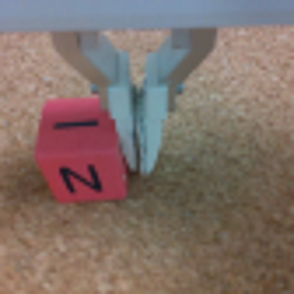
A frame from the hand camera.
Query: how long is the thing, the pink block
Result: Probably 4.6 centimeters.
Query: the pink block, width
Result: Approximately 3.2 centimeters.
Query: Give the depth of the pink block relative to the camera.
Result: Around 14.4 centimeters.
